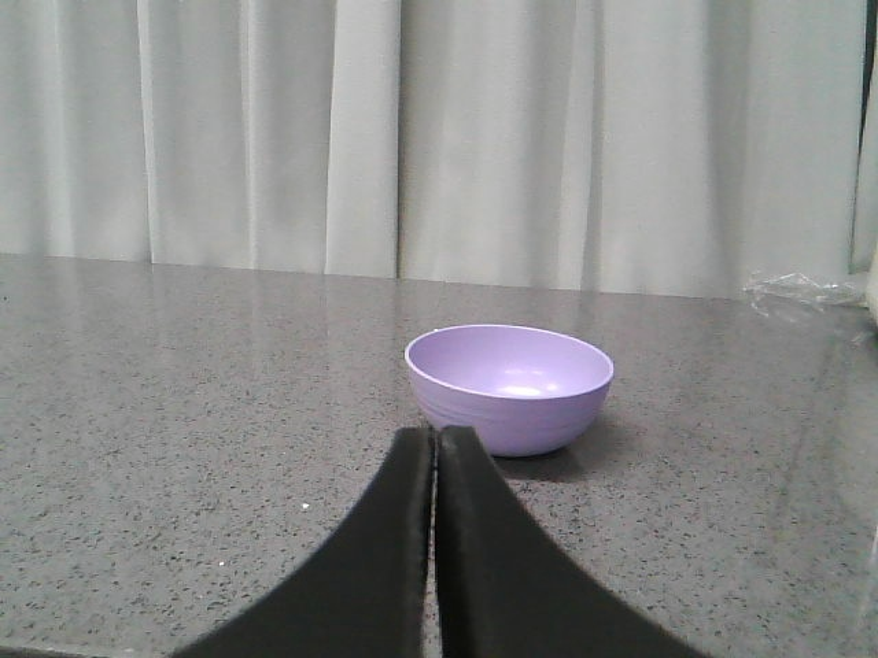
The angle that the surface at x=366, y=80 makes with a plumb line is 0°.
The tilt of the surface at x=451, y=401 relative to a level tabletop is 72°.
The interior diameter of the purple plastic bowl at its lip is 4.9 in.
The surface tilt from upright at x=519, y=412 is 15°.
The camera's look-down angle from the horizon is 18°.
